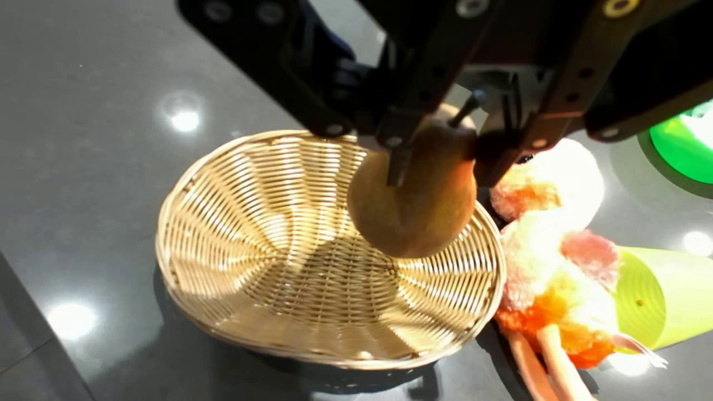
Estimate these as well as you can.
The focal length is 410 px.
Give me the range from the camera to pixel (x=534, y=353). Use inches. 11.9in
